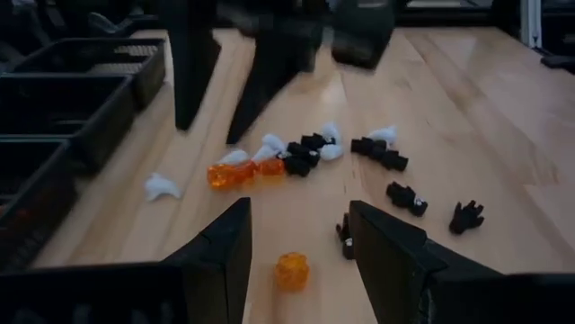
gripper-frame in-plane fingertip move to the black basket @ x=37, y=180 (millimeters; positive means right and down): [-183, 22]
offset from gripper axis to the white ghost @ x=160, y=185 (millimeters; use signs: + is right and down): [-121, 47]
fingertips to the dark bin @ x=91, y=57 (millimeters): 445
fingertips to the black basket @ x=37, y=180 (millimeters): 203
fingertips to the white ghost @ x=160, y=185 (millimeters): 184
